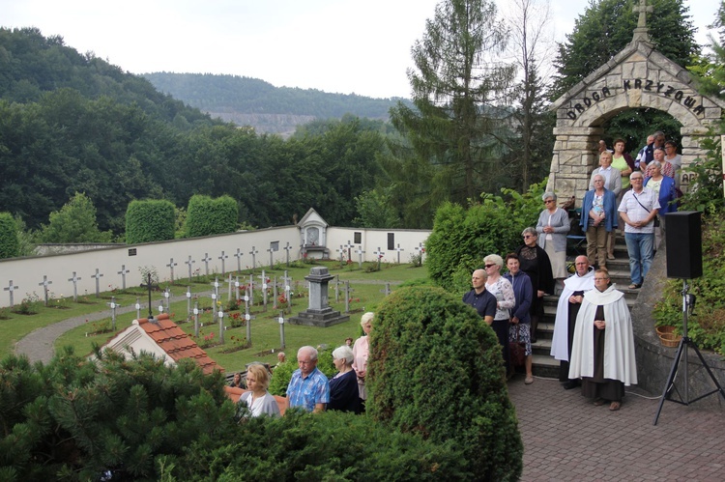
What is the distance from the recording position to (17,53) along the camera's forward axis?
61000 millimetres

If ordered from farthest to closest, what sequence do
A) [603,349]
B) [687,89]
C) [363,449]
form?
[687,89], [603,349], [363,449]

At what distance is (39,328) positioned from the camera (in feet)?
64.0

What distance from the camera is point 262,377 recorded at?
6773 millimetres

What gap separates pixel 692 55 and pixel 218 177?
46976 millimetres

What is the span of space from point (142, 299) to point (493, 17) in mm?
20589

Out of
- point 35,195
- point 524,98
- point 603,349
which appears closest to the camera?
point 603,349

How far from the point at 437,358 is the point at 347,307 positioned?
14.4 m

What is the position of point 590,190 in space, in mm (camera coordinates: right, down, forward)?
(3364, -743, 12164)

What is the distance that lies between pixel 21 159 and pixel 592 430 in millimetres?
45391

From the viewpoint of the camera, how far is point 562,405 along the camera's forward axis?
30.6 feet

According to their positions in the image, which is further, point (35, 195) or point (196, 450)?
point (35, 195)

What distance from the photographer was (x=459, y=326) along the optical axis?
6.02 metres

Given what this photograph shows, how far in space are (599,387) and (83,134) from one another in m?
49.5

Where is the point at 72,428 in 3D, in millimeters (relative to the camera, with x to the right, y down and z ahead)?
(-1474, 951, 4176)

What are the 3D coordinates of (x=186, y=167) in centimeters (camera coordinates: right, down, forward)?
(-1236, -515, 5766)

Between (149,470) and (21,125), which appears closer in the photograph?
(149,470)

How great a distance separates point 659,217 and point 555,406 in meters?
4.13

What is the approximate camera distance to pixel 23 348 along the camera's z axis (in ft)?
56.9

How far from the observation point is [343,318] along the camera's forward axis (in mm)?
19438

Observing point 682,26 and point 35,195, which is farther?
point 35,195

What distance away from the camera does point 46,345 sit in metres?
17.6

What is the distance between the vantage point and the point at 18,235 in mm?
29500
